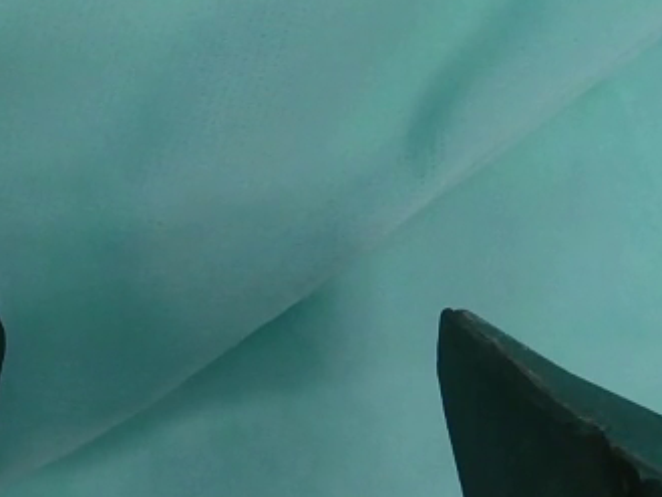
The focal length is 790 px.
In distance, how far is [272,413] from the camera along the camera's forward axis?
0.188 meters

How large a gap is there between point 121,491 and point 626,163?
0.487 feet

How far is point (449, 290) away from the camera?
0.197 metres

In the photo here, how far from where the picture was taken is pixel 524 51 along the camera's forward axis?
17.6 cm

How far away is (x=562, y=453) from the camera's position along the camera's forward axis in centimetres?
9.4

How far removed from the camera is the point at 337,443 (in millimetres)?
196

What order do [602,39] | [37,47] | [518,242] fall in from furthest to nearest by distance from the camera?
[518,242], [602,39], [37,47]

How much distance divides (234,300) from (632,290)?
0.110 metres

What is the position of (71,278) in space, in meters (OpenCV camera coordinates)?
(-0.055, 0.006, 0.163)

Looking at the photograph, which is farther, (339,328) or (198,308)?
(339,328)

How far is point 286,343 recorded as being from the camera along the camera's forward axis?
185mm

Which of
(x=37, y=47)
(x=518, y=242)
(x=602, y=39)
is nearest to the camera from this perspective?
(x=37, y=47)

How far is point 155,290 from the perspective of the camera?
0.165 meters

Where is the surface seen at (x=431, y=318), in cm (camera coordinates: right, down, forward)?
(2.4, 1.7, 19.7)

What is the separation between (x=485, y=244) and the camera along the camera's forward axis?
0.650ft

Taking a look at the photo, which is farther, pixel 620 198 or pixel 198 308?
pixel 620 198

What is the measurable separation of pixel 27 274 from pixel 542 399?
110 millimetres

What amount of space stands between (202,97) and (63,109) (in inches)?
1.14

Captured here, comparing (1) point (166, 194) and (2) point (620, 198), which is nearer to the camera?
(1) point (166, 194)

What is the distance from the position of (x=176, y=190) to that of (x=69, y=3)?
0.044 metres

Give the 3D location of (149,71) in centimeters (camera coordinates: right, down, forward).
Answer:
(-3.8, -3.7, 15.9)

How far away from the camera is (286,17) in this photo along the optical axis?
0.163 m

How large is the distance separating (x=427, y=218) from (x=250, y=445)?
2.70 inches
